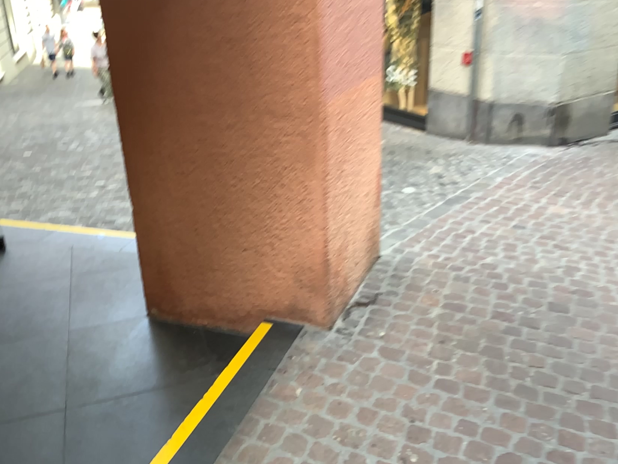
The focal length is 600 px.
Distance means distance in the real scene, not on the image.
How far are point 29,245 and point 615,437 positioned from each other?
353cm

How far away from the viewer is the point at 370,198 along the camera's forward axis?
3.33 m

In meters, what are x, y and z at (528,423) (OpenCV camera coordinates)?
(0.78, 0.68, 2.17)

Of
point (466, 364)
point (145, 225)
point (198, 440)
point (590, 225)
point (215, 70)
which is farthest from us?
point (590, 225)

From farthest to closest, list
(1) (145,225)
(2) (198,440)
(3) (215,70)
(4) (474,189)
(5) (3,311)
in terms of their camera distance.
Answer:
(4) (474,189) → (5) (3,311) → (1) (145,225) → (3) (215,70) → (2) (198,440)

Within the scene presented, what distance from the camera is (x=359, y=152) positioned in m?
3.03

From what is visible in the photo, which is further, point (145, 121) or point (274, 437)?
point (145, 121)

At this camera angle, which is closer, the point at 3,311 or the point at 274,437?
the point at 274,437

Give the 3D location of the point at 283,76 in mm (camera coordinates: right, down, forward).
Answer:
(-98, -593, 2288)

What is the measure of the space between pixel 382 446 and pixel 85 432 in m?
1.14

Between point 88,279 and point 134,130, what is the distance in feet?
4.17

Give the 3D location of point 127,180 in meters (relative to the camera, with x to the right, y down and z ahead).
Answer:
(-0.84, -0.24, 2.78)

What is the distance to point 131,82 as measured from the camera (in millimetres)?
2511

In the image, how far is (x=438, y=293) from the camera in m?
3.14

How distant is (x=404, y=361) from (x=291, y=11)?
1464 mm

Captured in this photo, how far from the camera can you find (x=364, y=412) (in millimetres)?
2213

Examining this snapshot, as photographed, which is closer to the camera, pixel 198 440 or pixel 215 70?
pixel 198 440

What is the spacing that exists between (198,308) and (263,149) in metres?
0.90

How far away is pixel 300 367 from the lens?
2.48 m

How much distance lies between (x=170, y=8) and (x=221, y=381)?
1468 millimetres

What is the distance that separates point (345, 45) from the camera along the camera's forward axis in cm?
261

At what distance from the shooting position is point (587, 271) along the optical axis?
3417mm

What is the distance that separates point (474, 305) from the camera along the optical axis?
3.02 meters
